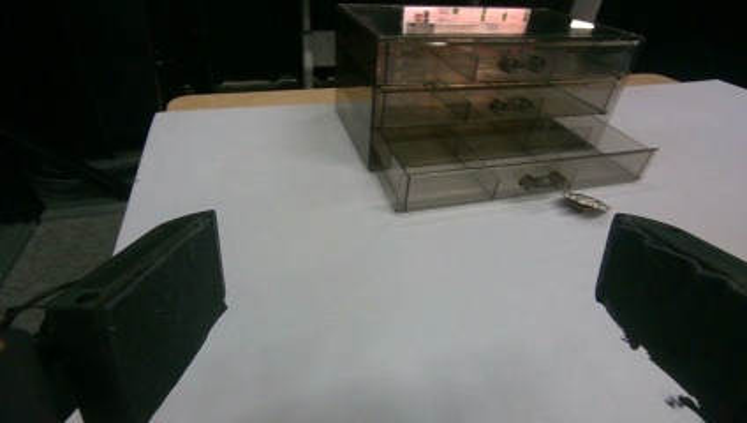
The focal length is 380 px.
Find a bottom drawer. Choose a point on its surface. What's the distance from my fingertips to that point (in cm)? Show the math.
Where the fingertips would meet: pixel (406, 237), depth ≈ 11.4 cm
Bottom drawer: pixel (439, 161), depth ≈ 33.4 cm
Forward = object depth - fingertip depth = 33.4 - 11.4 = 22.0 cm
Right of the fingertips ≈ 4.8 cm
Down from the fingertips ≈ -5.2 cm
Straight-line distance = sqrt(forward^2 + right^2 + down^2) = sqrt(22.0^2 + 4.8^2 + (-5.2)^2) = 23.1 cm
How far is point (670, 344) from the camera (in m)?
0.069
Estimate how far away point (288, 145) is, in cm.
35.0
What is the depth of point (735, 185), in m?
0.340
